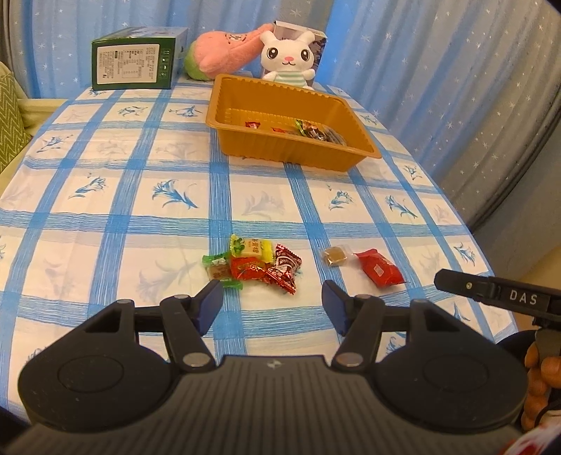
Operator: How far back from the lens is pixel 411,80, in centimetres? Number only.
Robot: 74.7
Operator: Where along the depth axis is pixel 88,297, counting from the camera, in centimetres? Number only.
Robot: 19.6
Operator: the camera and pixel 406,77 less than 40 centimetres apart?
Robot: nope
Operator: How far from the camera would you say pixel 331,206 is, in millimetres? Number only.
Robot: 368
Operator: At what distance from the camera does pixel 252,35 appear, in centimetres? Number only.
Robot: 53.9
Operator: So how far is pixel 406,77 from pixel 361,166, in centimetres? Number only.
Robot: 59.0
